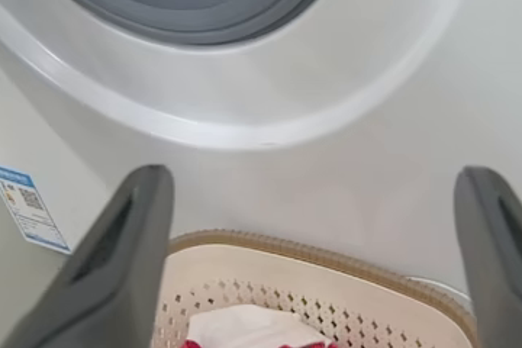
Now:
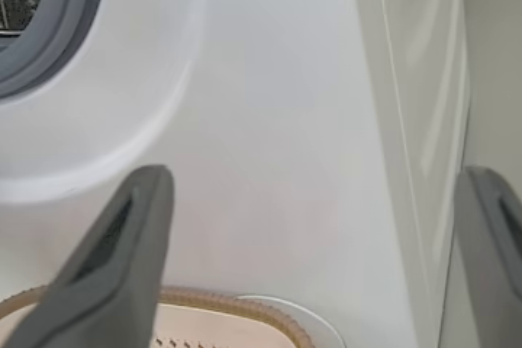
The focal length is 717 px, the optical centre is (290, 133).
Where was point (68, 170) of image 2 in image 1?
[261, 125]
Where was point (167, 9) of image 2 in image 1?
out of view
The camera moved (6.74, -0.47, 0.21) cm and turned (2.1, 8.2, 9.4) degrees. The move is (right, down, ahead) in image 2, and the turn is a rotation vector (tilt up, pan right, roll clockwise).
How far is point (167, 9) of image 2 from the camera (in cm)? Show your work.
Same point in image 1: out of view, so can't triangulate
Depth by eye: about 40.7 cm
